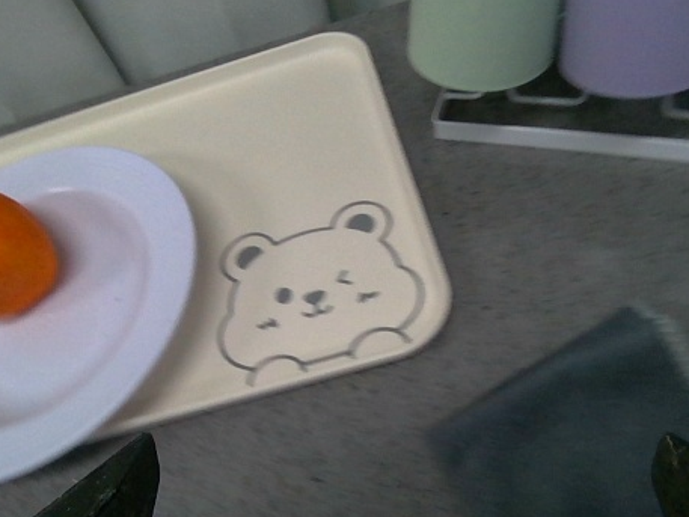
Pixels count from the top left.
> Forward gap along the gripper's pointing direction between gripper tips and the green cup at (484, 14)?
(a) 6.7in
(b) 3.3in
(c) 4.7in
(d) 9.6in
(d)
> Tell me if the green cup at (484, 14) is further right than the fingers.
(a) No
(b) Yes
(b)
